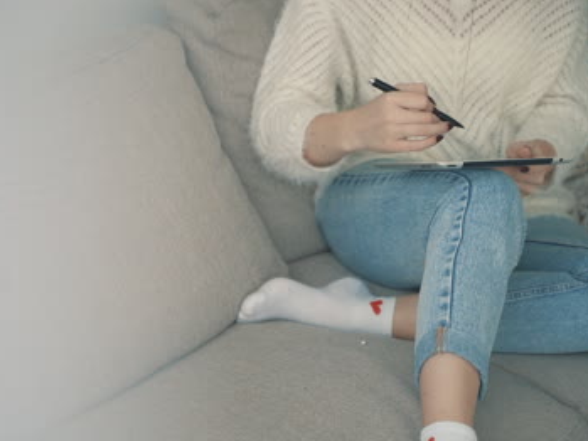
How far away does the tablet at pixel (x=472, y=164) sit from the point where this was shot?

135.3 centimetres

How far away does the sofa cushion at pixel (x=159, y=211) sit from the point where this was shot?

141.7 centimetres

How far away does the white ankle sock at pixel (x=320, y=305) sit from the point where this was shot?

151.3 centimetres

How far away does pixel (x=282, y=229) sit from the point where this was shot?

165.7 centimetres

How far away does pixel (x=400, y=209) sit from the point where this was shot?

147.0 centimetres

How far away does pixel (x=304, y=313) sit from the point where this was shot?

151.2 centimetres

